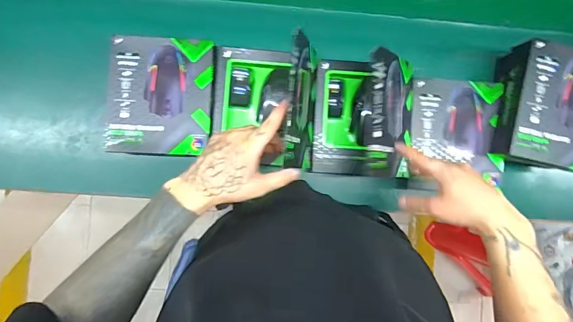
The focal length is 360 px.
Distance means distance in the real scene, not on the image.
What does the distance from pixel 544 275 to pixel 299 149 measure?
31.9 cm

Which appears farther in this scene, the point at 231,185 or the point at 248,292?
the point at 231,185

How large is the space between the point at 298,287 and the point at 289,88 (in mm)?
249

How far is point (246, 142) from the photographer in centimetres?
41.6

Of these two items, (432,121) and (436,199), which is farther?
(432,121)

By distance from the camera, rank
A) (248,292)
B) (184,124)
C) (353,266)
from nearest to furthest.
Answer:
1. (248,292)
2. (353,266)
3. (184,124)

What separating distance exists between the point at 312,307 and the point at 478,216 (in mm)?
244

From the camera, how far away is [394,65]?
0.512m

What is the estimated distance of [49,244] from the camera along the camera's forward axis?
4.141 feet

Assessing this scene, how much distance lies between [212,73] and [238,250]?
1.024 feet

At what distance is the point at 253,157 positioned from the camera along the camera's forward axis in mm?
418

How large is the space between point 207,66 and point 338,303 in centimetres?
41.3

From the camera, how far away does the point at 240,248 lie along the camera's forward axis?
36.9 centimetres

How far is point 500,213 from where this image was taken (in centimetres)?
41.1

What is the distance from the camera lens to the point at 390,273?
358 mm

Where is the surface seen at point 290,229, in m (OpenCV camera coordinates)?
(0.005, 0.077, 0.411)

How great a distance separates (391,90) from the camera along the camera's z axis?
515 millimetres

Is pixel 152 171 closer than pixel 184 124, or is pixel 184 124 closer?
pixel 184 124

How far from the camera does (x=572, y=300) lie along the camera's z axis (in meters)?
0.804

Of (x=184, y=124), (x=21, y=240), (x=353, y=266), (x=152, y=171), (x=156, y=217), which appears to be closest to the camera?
(x=353, y=266)

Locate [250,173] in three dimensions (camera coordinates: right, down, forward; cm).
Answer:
(-4.1, 1.4, 41.9)

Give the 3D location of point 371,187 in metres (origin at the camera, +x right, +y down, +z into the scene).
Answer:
(0.153, 0.048, 0.650)

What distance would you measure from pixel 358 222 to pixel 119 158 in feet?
1.364
